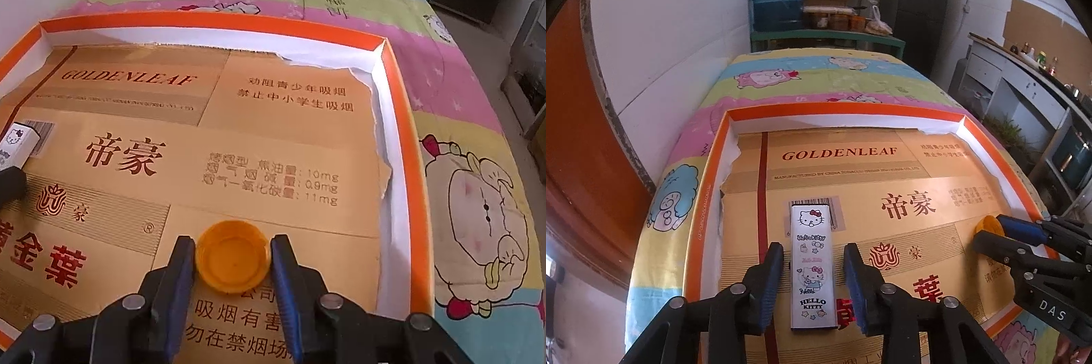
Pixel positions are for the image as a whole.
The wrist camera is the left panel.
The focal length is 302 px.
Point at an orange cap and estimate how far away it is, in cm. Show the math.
Position in the image: (234, 256)
Edge pixels: (232, 219), (232, 294)
Size in pixels = 294 - 219 = 75 px
Physical size ~ 3.1 cm
Distance = focal length * physical size / size in pixels = 302 * 3.1 / 75 = 12.5 cm
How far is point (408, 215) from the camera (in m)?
0.119
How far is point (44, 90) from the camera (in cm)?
19.9
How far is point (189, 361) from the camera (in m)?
0.104
